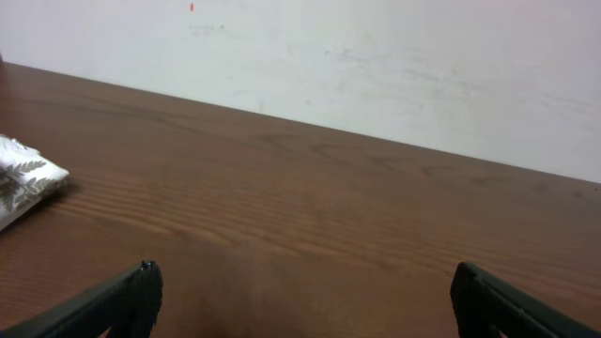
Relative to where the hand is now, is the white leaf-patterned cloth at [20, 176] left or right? Measured against the claw, the white leaf-patterned cloth at [20, 176] lies left.
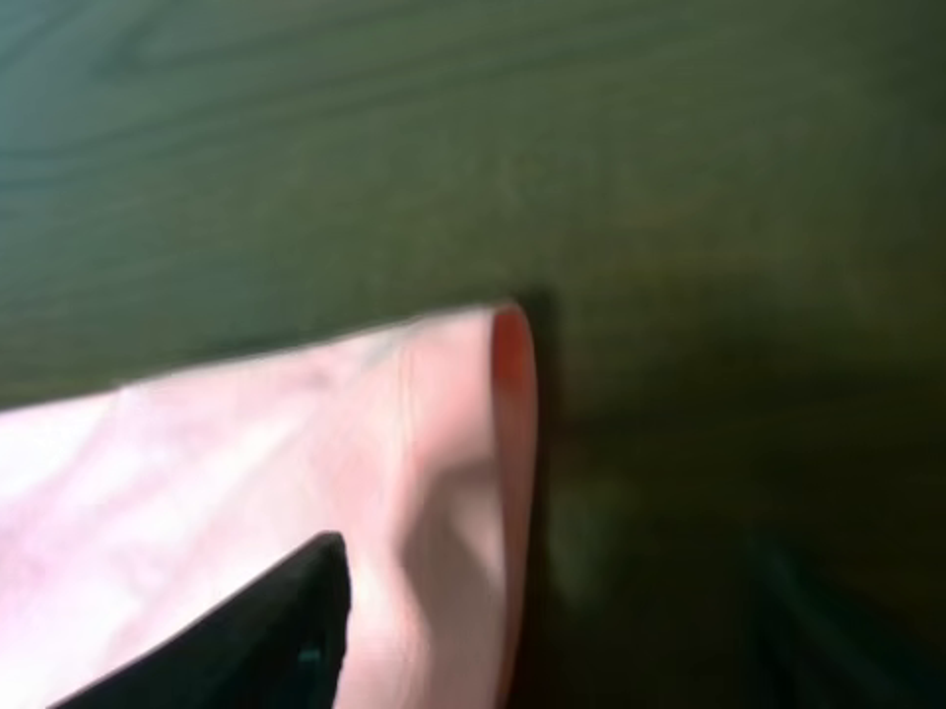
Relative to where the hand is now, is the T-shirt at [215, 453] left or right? Measured against the claw, the T-shirt at [215, 453] lies left.
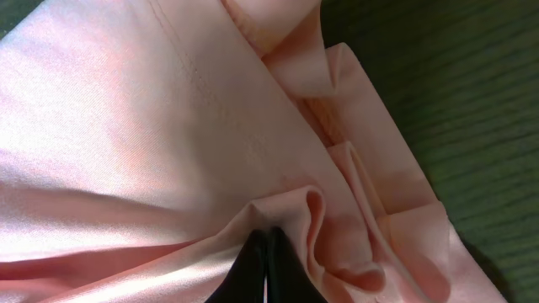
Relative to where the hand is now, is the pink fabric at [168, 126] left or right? Measured against the claw, the pink fabric at [168, 126] lies left.
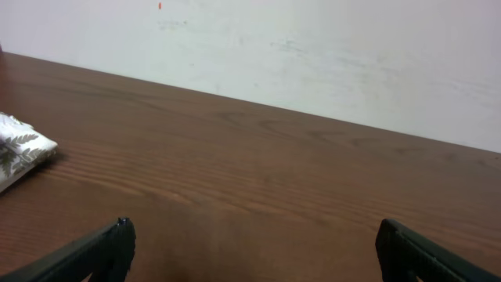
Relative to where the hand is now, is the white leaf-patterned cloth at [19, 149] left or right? Measured against the claw, the white leaf-patterned cloth at [19, 149] lies left.
